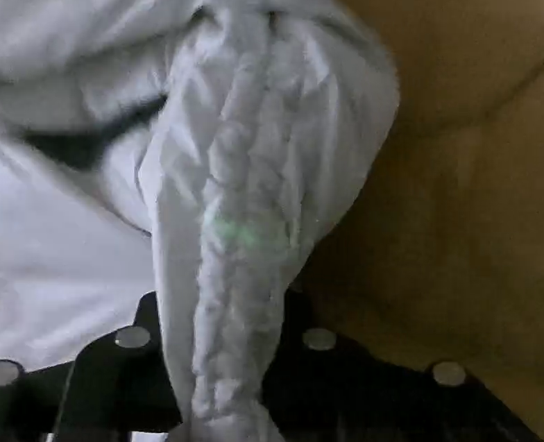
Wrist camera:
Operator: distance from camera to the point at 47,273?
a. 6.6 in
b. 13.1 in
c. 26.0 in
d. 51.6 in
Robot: a
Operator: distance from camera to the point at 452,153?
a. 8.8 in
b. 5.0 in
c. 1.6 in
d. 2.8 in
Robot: b
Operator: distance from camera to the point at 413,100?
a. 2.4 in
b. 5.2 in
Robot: b
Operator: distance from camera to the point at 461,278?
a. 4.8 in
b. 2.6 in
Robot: a
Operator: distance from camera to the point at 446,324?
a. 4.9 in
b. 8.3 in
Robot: a
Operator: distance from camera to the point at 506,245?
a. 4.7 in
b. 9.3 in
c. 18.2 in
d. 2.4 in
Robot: a
